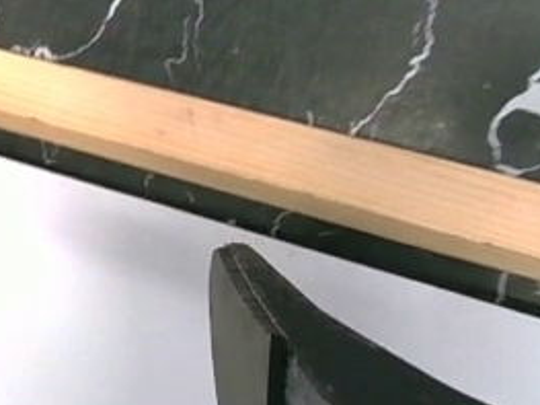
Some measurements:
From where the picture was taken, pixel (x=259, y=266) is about 130 mm away.
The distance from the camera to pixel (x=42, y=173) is 224 mm.
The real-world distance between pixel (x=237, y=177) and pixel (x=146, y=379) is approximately 59 mm.
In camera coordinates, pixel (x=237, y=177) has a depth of 203 mm.
